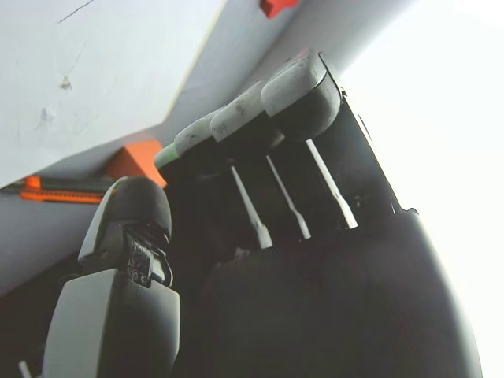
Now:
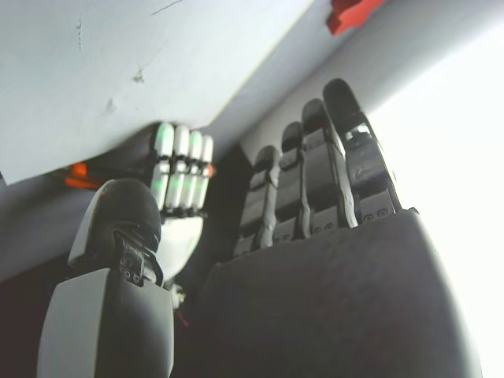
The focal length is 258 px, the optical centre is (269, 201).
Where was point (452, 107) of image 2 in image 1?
[399, 77]
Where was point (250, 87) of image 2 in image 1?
[196, 79]
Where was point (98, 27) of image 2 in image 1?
[4, 41]
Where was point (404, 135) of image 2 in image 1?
[358, 110]
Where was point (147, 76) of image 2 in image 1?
[74, 82]
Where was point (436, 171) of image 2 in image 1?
[393, 141]
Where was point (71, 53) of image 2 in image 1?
out of view
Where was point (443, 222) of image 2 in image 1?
[407, 190]
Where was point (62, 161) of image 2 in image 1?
[11, 175]
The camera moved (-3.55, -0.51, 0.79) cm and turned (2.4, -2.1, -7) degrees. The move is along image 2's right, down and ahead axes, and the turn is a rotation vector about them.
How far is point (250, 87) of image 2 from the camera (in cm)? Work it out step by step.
Match in image 1: (196, 79)
Lens distortion: small
With the camera's turn undone = (196, 79) rotated by (-2.4, 2.1, 7) degrees = (222, 86)
Shift in x = 222 - 250 = -28 px
Pixels from centre = 222 - 269 = -47 px
Depth = (focal length · move right - pixels from centre · move ahead) / shift = (258 · (-3.55) - (-47) · 0.79) / (-28) = (-915.9 - (-37.13)) / (-28) = -878.77 / (-28) = 31.4 cm
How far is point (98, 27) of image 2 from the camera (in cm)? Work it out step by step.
Match in image 1: (4, 41)
Lens distortion: too large to triangulate
Depth by eye ≈ 13.0 cm
